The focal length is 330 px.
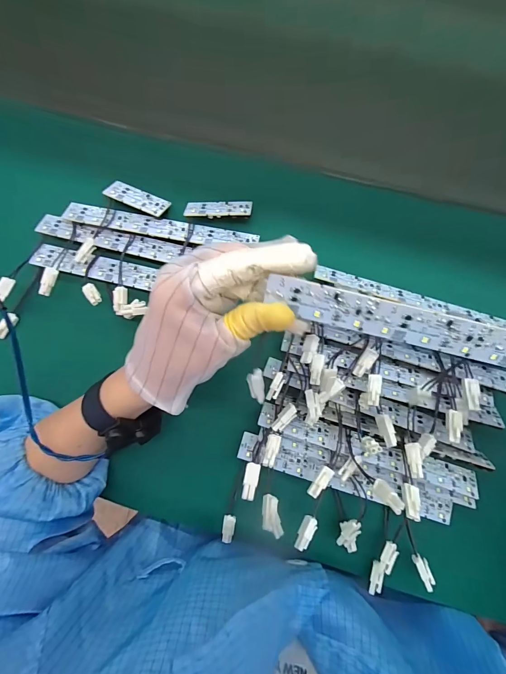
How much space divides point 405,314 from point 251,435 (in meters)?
0.182

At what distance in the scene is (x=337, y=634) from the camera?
0.222 metres

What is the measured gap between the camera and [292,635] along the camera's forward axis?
7.49 inches

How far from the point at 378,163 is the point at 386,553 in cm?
48.3

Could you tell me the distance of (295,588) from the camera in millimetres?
206

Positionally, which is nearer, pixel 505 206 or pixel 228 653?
pixel 228 653

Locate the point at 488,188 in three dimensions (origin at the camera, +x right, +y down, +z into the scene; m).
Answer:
(0.286, -0.180, 0.404)

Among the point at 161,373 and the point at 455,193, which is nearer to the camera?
the point at 161,373

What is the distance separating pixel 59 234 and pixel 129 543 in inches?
11.77

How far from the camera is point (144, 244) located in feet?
1.074

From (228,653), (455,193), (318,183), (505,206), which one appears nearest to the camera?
(228,653)

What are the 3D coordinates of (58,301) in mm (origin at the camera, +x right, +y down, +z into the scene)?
(-197, -36, 337)

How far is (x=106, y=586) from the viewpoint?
0.249 metres

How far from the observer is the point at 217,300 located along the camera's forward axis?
0.200 m

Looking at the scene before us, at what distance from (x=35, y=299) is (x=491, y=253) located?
0.458 metres

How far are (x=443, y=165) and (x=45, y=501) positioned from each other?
572mm

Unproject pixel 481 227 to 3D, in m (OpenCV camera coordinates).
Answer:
(0.224, -0.108, 0.326)

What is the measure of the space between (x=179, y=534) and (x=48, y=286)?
273mm

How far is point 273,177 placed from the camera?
1.107ft

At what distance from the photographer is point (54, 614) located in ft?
0.685

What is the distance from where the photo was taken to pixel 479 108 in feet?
1.315

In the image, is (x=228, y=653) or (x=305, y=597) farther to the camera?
(x=305, y=597)

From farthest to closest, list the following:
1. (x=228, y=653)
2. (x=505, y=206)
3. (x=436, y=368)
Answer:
(x=505, y=206)
(x=436, y=368)
(x=228, y=653)
